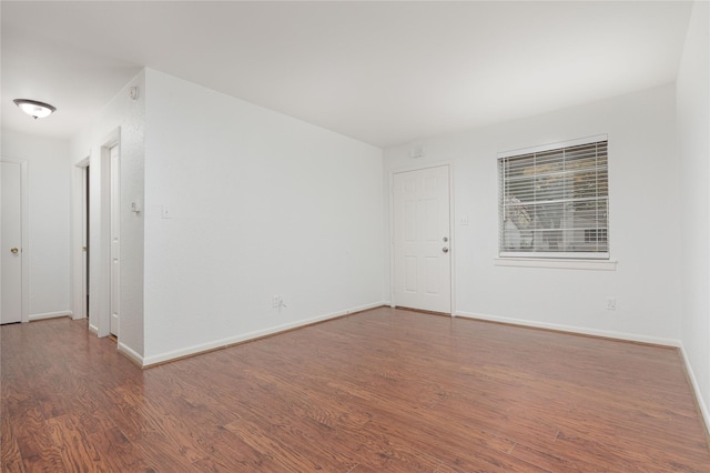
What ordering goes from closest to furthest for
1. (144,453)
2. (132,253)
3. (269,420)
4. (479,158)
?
(144,453) → (269,420) → (132,253) → (479,158)

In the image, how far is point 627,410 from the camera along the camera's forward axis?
218 cm

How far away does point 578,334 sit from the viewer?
386cm

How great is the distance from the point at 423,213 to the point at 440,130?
3.93ft

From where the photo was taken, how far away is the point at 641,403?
2270 mm

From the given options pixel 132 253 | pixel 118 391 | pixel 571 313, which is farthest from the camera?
pixel 571 313

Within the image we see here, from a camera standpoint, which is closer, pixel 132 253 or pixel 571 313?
pixel 132 253

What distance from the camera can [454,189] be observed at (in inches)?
193

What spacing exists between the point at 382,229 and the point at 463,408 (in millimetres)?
3714

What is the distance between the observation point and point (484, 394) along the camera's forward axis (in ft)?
7.91

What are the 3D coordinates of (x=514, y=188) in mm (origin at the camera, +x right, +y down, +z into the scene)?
(1990, -603, 4430)

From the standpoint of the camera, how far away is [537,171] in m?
4.24

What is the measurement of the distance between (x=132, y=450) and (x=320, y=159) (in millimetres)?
3633

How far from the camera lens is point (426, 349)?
3422 mm

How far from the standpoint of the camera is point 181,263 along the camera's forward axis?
3229 millimetres

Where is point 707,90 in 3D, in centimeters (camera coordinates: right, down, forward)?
(184, -76, 185)

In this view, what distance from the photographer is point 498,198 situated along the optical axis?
177 inches

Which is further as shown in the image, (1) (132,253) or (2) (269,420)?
(1) (132,253)

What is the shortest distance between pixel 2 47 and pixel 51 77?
484 millimetres

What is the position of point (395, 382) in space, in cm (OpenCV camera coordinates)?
(30, 108, 263)

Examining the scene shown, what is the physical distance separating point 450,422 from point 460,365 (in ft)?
3.20

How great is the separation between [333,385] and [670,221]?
3492 mm

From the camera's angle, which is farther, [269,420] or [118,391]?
[118,391]
